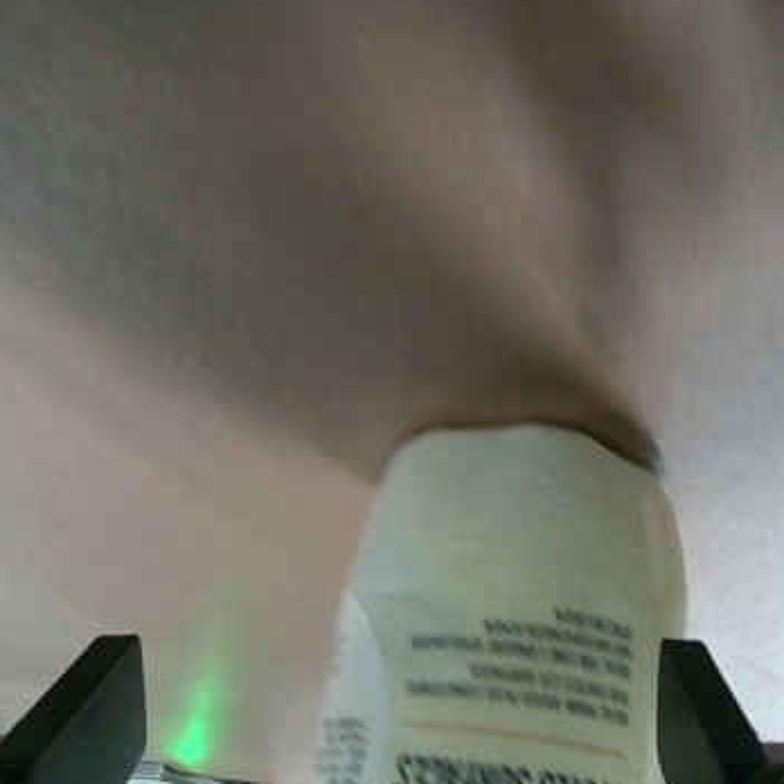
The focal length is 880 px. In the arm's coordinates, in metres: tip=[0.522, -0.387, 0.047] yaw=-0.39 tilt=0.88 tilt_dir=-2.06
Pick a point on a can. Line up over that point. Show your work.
Can: at (505, 665)
Going straight down, the gripper lands at: (433, 455)
Error right in the image ≈ 0.019 m
Error up in the image ≈ 0.014 m, after correcting for the viewing angle (in raw pixels, the point is below the landing spot)
Image right, in the arm's axes = (cos(yaw), sin(yaw)) = (cos(-0.39), sin(-0.39)) = (0.925, -0.380)
Image up, in the arm's axes = (-sin(yaw), cos(yaw)) = (0.380, 0.925)
Move = error right · image right + error up · image up = 0.019 · (0.925, -0.380) + 0.014 · (0.380, 0.925) = (0.023, 0.006) m
New position = tip + move = (0.522, -0.387) + (0.023, 0.006) = (0.545, -0.381) m
Distance to move = √(0.023² + 0.006²) = 0.024 m
Lined up already (within 0.02 m)? 0.024 ≥ 0.02, so no
